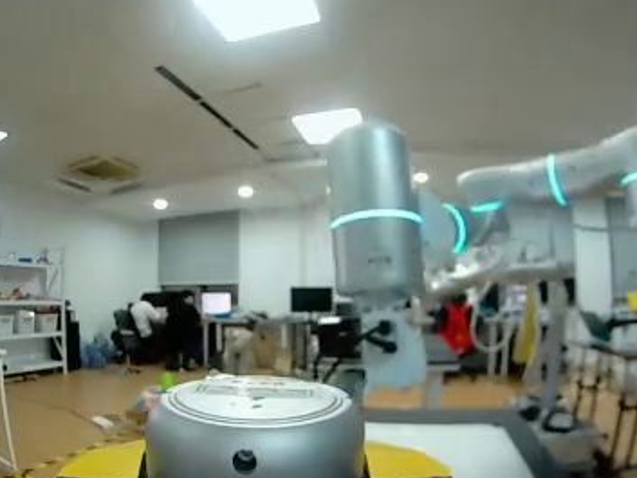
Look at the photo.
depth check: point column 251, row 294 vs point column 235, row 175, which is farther point column 251, row 294
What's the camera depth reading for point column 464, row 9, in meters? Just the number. 1.90
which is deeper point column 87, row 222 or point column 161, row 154 point column 87, row 222
